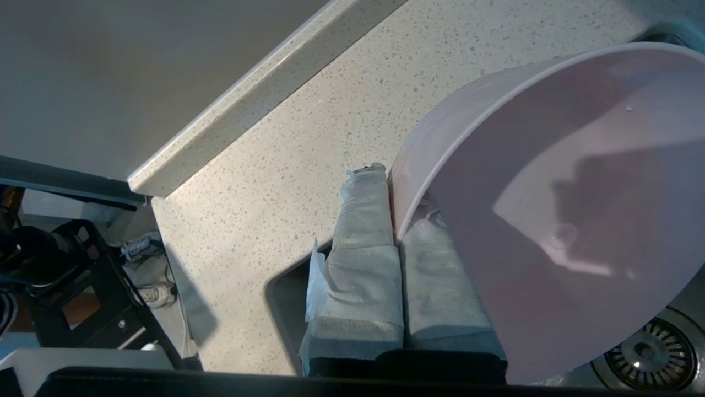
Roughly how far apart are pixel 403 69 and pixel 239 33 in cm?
14.7

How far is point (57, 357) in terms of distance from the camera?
0.374 meters

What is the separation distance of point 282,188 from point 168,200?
16.1 centimetres

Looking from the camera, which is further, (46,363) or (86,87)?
(46,363)

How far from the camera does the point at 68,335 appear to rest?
594 mm

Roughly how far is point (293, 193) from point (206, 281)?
13.7 cm

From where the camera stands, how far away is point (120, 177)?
38.4cm

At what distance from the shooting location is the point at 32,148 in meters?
0.305

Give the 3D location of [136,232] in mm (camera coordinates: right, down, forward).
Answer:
(-1010, 160, 1666)

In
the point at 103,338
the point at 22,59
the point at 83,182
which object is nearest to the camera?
the point at 22,59

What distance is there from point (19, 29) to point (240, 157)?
194mm

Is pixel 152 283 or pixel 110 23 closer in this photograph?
pixel 110 23

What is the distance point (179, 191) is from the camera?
0.417m

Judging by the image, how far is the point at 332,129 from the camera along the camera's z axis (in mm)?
348

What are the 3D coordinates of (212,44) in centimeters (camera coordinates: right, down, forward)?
(-11.9, -13.1, 30.2)

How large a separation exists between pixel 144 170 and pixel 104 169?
0.035m

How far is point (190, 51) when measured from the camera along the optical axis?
297 mm

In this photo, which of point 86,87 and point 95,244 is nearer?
point 86,87

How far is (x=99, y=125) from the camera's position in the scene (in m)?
0.317

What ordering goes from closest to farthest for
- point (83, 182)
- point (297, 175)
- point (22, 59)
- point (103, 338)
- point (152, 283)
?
point (22, 59), point (297, 175), point (83, 182), point (103, 338), point (152, 283)

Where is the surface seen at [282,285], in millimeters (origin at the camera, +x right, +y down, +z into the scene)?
(-73, 90, 372)

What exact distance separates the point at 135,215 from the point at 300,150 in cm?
167.0

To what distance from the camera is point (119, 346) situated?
1.834 feet
